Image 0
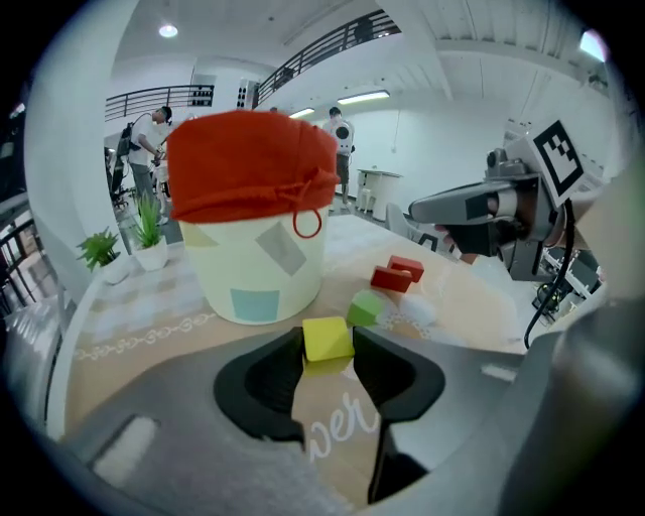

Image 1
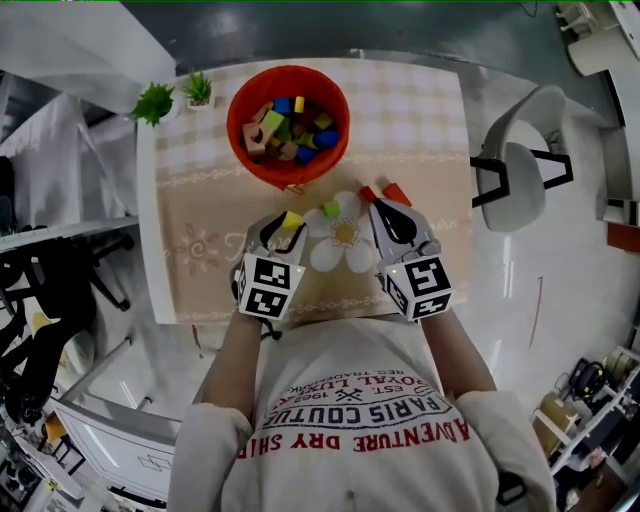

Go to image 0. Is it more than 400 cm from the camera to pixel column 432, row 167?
no

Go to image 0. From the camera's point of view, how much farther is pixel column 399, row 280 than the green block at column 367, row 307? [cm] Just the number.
6.4

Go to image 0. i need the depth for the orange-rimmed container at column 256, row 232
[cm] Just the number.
10.3

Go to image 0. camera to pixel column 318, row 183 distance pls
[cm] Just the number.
11.4

